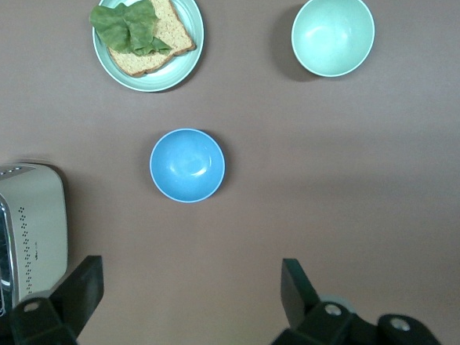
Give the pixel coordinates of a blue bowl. (x=187, y=165)
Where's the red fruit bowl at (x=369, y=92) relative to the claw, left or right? I don't see a red fruit bowl.
